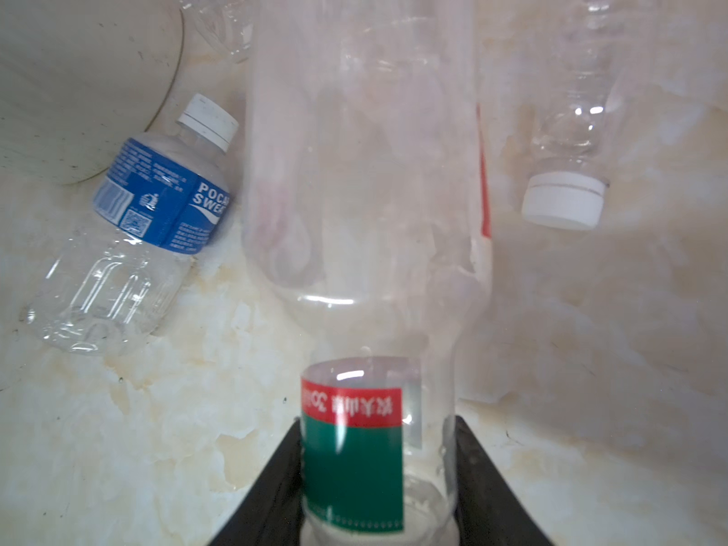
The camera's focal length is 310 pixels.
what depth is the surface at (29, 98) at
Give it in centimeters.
about 21.6 centimeters
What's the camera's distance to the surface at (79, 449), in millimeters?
about 239 millimeters
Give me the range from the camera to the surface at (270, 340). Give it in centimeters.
about 20.0 centimeters
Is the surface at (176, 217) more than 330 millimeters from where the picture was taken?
no
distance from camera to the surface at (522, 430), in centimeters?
about 14.5 centimeters
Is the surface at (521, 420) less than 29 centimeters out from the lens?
yes
